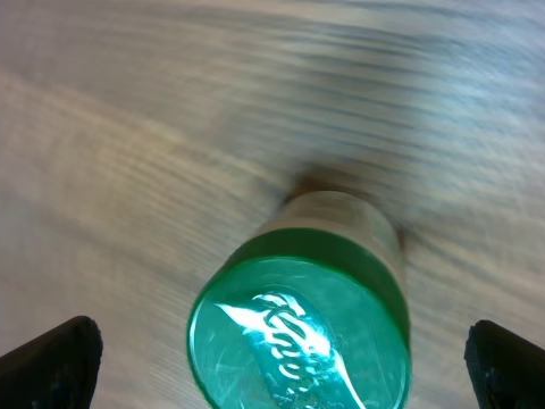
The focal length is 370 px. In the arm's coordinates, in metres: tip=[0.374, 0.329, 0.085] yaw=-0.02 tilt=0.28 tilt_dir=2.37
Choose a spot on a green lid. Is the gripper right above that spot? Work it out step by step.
Green lid: pixel (299, 331)
Going straight down, the gripper lands at: (296, 325)
Gap right in the picture ≈ 0.001 m
Gap up in the picture ≈ -0.002 m
Picture right, in the arm's axes = (cos(yaw), sin(yaw)) = (cos(-0.02), sin(-0.02)) = (1.000, -0.020)
Picture up, in the arm's axes = (-sin(yaw), cos(yaw)) = (0.020, 1.000)
Move = gap right * picture right + gap up * picture up = 0.001 * (1.000, -0.020) + (-0.002) * (0.020, 1.000) = (0.001, -0.002) m
Target = tip + move = (0.374, 0.329) + (0.001, -0.002) = (0.375, 0.327) m
Distance to move = sqrt(0.001^2 + (-0.002)^2) = 0.002 m
Lined up (within 0.02 m)? 0.002 < 0.02, so yes
